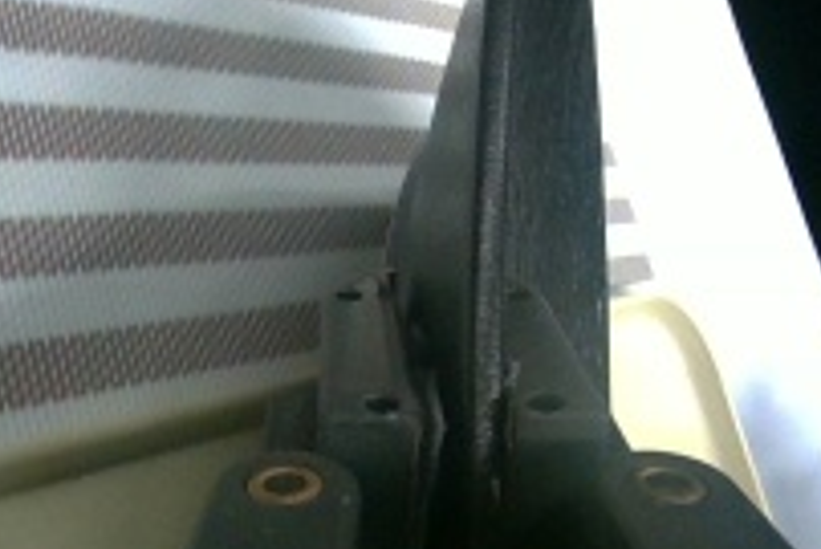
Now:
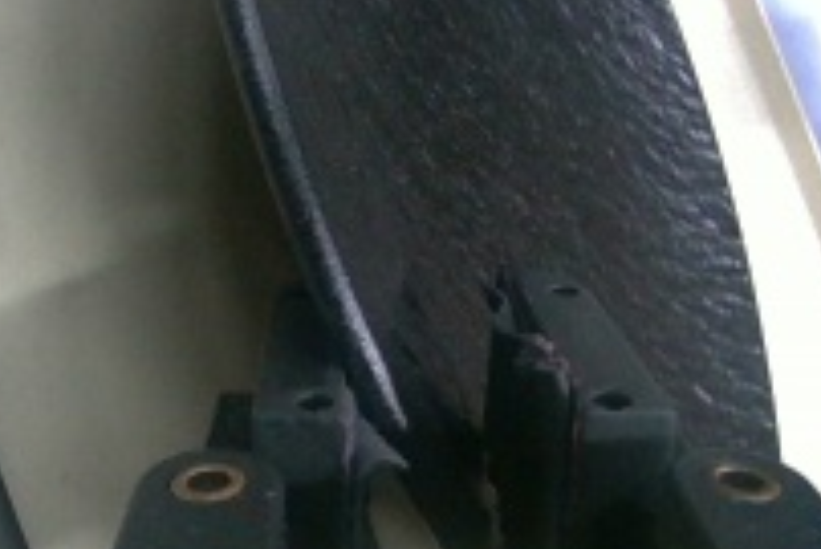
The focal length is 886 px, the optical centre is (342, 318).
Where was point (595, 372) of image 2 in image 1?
on the gripper
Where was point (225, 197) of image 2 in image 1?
out of view
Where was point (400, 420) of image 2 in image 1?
on the gripper
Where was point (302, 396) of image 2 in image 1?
on the gripper
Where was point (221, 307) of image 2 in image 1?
out of view
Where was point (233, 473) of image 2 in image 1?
on the gripper
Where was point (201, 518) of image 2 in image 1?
on the gripper
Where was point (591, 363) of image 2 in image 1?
on the gripper
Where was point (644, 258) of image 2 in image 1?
out of view
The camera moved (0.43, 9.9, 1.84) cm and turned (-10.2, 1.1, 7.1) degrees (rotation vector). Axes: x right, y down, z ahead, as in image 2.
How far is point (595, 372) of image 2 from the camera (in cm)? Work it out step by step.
Same point in image 1: it moves with the camera, so can't triangulate
Depth ≈ 8.3 cm
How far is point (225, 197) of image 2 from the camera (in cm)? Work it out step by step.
Same point in image 1: out of view, so can't triangulate
Depth ≈ 14.0 cm
